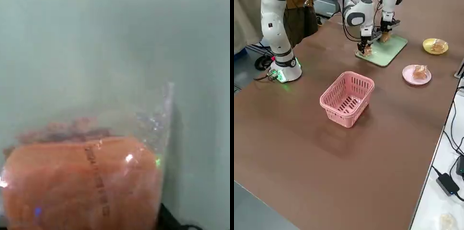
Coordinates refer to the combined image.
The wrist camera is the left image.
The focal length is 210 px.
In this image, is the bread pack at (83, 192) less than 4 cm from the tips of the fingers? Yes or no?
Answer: no
